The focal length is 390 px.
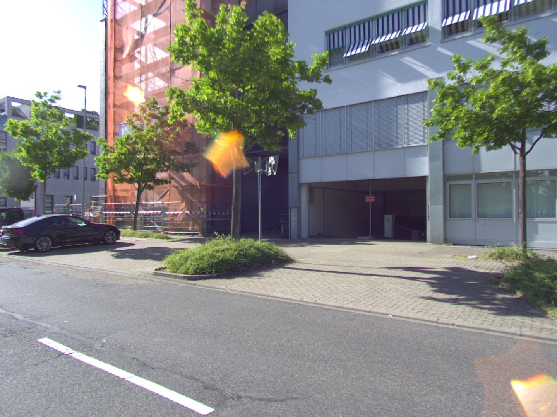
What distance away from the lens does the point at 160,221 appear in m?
24.4

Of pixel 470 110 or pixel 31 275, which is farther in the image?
pixel 470 110

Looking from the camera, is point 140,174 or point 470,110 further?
point 140,174

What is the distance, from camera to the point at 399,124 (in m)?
16.7

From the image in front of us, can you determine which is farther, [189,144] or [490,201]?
[189,144]

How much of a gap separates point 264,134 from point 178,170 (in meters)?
11.4

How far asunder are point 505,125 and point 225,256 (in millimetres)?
8372

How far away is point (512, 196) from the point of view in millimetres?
14702

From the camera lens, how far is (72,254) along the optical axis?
14.3 meters

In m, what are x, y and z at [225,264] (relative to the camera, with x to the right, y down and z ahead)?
(-1.29, 1.31, 9.28)

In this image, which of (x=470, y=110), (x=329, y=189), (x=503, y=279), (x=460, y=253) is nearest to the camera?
(x=503, y=279)

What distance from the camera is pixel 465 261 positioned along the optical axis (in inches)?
437

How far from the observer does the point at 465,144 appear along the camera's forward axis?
44.7ft

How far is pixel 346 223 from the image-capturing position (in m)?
24.6

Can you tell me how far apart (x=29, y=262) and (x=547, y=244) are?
17.8 metres

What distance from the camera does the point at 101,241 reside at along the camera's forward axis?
16.8m

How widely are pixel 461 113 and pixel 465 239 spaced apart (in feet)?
21.5

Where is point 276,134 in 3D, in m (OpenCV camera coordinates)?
(-0.07, -2.10, 11.15)

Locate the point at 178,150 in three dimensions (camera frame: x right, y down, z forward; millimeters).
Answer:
(-5559, -3134, 21275)

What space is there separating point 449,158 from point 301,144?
7.06m

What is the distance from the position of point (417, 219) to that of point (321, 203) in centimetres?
1050

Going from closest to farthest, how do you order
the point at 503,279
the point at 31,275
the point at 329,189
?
the point at 503,279 → the point at 31,275 → the point at 329,189

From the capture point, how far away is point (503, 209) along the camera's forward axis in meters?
14.8
